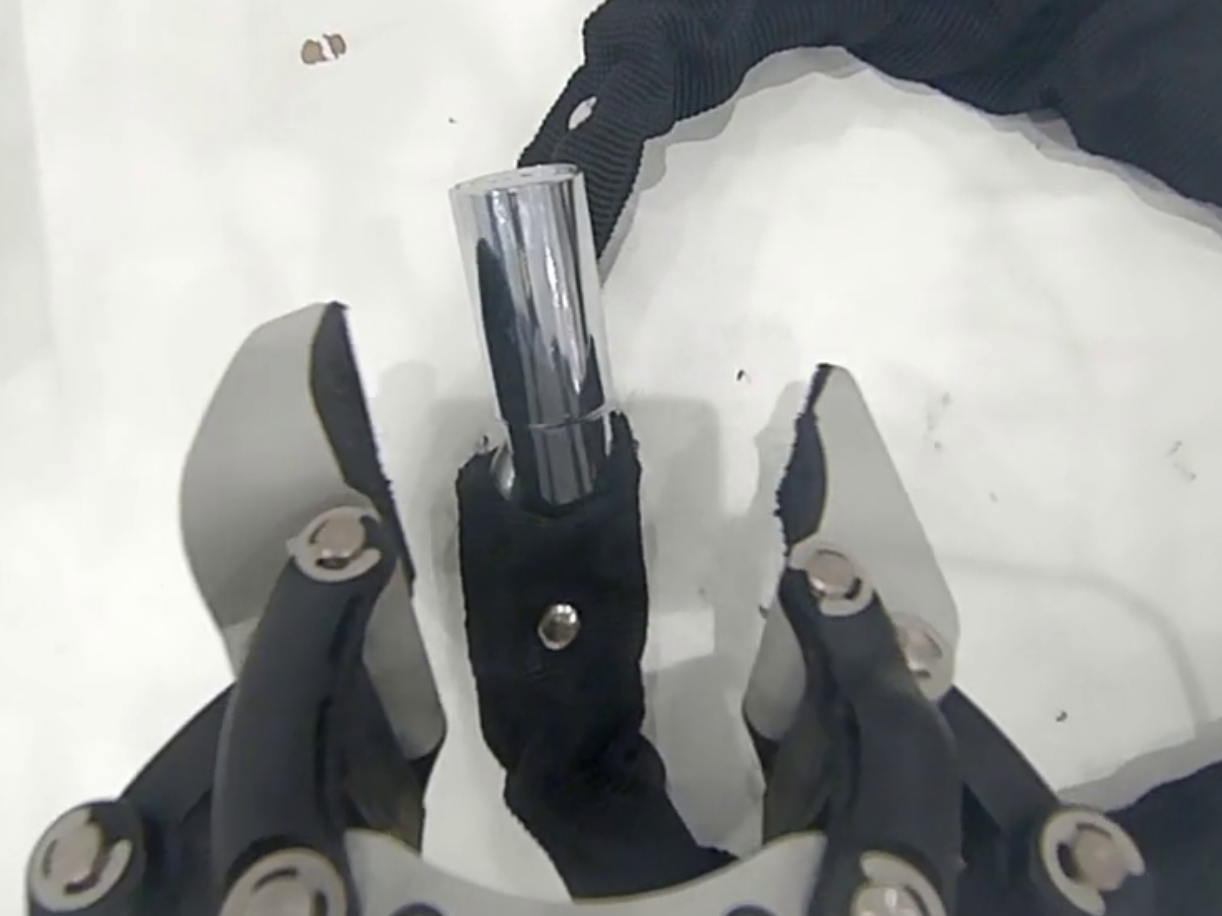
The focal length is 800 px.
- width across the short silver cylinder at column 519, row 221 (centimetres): 1.7
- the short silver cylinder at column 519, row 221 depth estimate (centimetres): 10.7
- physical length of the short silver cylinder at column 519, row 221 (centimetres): 4.7
